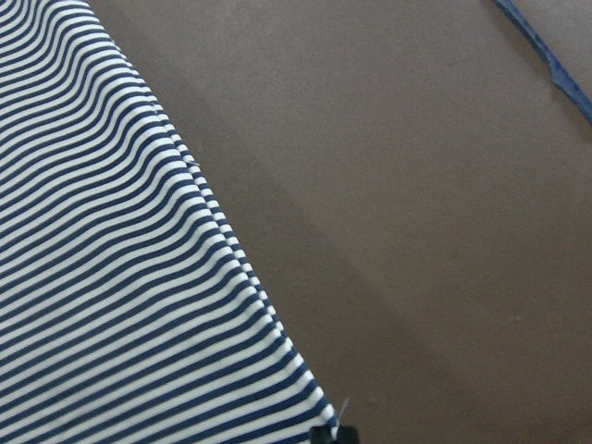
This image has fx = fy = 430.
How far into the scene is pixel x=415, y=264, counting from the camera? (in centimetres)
20.4 centimetres
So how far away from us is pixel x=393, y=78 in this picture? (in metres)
0.223 metres
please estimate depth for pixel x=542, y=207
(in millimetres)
207 millimetres
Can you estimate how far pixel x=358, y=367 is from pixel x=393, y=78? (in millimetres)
146 millimetres
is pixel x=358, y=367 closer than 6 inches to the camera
no
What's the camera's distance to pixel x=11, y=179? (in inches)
7.6 inches
